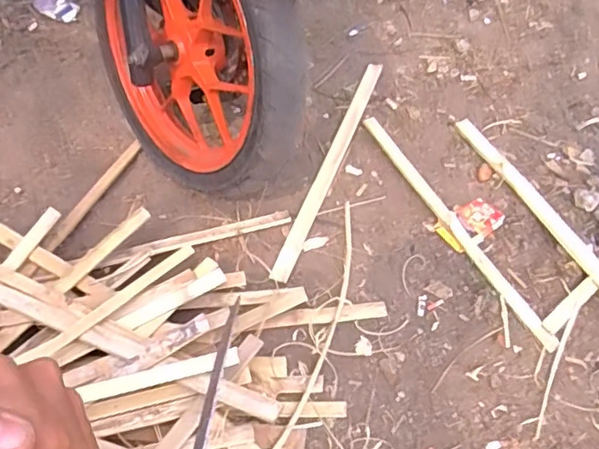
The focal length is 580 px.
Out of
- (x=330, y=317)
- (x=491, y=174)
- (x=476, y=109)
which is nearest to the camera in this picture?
(x=330, y=317)

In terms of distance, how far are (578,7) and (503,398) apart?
3.371 ft

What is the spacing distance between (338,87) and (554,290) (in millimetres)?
575

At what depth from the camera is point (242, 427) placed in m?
0.738

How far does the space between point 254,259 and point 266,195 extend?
13.1 centimetres

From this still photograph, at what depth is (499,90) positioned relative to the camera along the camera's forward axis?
1182mm

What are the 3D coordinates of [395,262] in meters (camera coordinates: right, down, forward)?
(0.155, 0.062, 0.938)

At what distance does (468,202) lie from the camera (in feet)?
3.278

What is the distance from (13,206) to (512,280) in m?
0.854

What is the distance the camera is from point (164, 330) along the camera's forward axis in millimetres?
813

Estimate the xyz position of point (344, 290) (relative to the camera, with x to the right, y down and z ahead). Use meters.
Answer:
(0.070, 0.102, 0.905)

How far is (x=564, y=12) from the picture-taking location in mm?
1365

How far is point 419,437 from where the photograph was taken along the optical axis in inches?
30.63

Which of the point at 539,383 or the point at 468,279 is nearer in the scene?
the point at 539,383

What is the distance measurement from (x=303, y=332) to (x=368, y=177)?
32.9cm

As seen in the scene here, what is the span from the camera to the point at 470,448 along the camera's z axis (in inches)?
30.20

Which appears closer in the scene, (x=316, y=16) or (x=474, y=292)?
(x=474, y=292)

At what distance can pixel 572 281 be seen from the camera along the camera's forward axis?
90.8cm

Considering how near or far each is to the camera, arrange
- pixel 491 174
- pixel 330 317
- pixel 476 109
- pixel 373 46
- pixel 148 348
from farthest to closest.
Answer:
pixel 373 46, pixel 476 109, pixel 491 174, pixel 330 317, pixel 148 348

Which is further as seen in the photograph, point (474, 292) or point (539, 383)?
point (474, 292)

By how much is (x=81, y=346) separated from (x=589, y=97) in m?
1.059

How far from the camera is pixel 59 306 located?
2.748 ft

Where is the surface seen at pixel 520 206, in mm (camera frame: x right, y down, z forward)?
(380, -30, 996)
